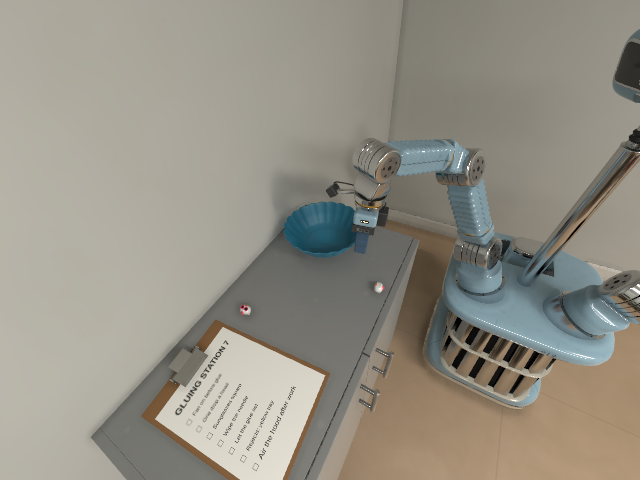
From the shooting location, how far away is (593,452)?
102.5cm

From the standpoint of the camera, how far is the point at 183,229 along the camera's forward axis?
1.808 feet

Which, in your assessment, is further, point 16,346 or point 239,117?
point 239,117

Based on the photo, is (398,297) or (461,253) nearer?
(398,297)

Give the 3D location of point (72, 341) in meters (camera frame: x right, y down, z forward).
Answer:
(-0.411, 0.169, 0.433)

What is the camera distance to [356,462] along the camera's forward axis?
1060mm

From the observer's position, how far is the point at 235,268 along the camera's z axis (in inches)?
29.08

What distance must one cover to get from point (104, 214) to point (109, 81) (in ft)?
0.641

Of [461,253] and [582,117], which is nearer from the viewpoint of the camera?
[461,253]

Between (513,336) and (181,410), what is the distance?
985 millimetres

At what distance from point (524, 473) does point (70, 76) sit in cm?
169.8

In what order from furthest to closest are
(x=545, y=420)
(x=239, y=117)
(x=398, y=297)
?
(x=545, y=420) > (x=398, y=297) > (x=239, y=117)

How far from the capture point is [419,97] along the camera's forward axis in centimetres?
140.0

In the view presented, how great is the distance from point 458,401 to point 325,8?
1571 mm

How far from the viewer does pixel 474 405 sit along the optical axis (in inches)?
45.75

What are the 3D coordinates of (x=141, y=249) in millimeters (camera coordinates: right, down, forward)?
(-333, 18, 486)

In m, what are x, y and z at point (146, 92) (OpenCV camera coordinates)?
(-0.276, -0.234, 0.414)

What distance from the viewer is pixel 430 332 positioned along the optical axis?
49.92 inches

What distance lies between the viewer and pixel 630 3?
893 mm

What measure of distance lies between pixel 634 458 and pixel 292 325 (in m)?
1.472

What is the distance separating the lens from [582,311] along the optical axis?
794 millimetres

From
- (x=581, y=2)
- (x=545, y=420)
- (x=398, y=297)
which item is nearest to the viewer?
(x=398, y=297)

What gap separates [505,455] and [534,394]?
26.8cm
